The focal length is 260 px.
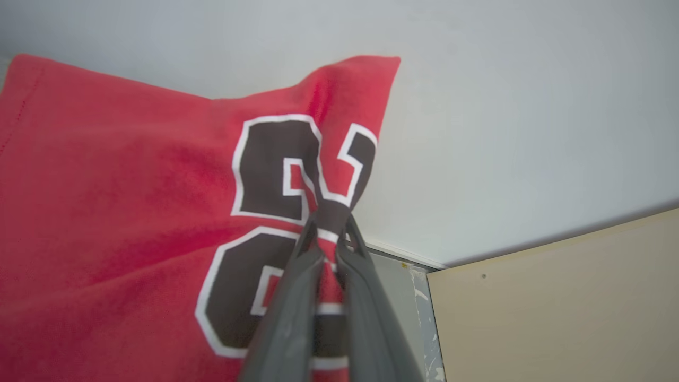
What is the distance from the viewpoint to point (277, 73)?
30.1 centimetres

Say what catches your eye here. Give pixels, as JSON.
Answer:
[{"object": "beige panel", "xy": [557, 297]}]

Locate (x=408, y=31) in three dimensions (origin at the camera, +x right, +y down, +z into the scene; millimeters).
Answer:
(73, -184, 262)

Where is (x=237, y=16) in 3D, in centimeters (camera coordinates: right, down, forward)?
(-9.7, -18.9, 24.8)

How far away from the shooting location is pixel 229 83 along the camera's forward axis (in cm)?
30.0

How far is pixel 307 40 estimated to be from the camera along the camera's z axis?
0.268 metres

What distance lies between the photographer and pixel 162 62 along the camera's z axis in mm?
281

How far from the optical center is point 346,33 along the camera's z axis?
26.9 cm

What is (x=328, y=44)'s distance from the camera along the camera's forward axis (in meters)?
0.276

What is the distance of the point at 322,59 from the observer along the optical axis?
29.2 cm

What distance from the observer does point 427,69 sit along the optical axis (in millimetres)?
285
